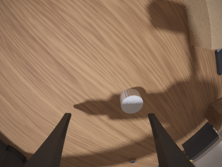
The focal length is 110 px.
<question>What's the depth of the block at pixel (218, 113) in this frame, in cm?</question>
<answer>about 11.4 cm</answer>
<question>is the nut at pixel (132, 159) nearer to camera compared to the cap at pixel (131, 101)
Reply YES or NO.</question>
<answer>NO</answer>
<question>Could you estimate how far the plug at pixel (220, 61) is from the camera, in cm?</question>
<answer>about 9.6 cm</answer>
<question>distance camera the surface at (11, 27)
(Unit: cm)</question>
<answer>about 7.9 cm</answer>
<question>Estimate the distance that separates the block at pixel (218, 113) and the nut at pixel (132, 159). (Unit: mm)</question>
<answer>about 196 mm</answer>
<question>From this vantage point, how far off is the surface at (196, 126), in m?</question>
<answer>about 0.167 m</answer>
